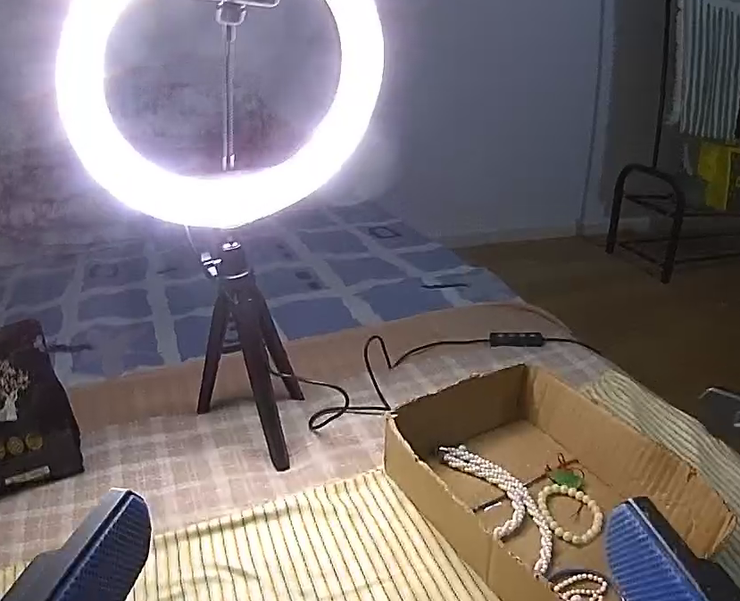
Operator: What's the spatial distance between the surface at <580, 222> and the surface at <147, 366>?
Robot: 204.7 cm
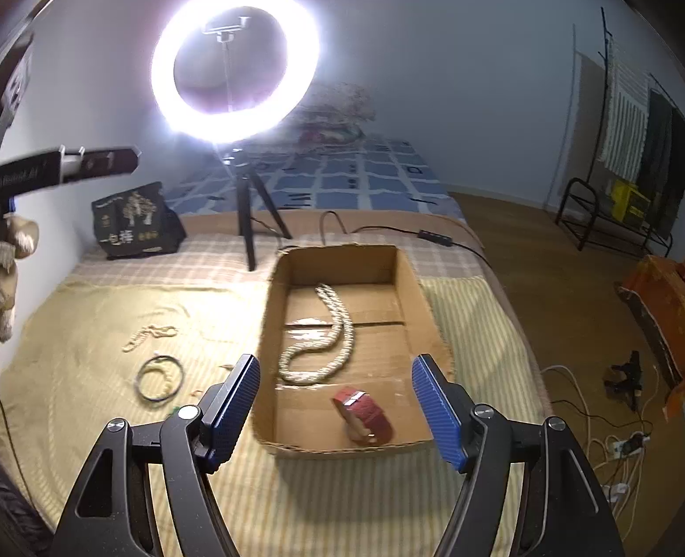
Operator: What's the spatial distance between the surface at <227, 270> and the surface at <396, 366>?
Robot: 31.9 cm
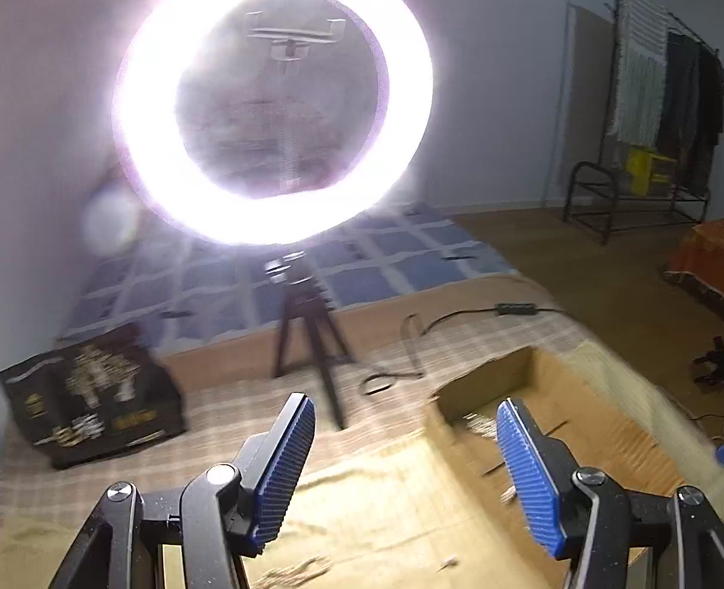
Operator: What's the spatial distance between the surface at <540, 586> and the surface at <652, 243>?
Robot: 214.2 cm
